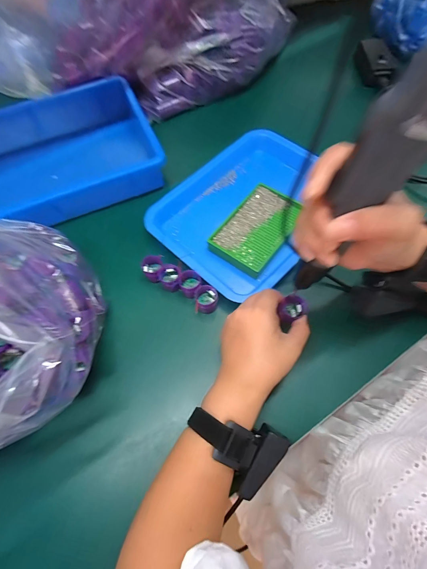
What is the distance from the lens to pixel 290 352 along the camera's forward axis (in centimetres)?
27.5

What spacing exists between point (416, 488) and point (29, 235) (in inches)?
18.45

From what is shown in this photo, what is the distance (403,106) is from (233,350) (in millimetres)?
216

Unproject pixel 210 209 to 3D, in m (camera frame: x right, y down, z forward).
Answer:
(-0.005, -0.123, 0.477)

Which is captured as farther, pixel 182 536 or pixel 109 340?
pixel 109 340

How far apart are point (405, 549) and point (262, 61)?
727 mm

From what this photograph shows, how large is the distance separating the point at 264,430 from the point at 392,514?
129mm

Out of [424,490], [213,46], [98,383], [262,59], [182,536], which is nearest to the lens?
[424,490]

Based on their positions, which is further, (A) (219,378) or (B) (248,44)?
(B) (248,44)

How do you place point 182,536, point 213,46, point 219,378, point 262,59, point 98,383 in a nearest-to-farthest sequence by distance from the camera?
point 182,536, point 219,378, point 98,383, point 213,46, point 262,59

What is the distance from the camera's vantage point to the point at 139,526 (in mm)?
223

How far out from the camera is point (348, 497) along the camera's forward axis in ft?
0.69

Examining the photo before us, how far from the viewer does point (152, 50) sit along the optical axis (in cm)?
52.6

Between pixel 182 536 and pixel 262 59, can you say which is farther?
pixel 262 59

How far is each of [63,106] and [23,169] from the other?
0.453ft

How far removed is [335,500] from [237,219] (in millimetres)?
360

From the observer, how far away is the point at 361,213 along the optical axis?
0.19 m

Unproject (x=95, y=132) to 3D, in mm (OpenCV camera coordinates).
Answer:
(-238, -301, 588)

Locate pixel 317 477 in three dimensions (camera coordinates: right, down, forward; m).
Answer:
(0.110, 0.206, 0.273)

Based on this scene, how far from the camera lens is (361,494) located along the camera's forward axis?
0.20 m

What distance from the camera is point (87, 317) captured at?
0.32 metres

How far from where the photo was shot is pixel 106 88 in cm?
54.5

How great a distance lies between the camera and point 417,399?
9.64 inches
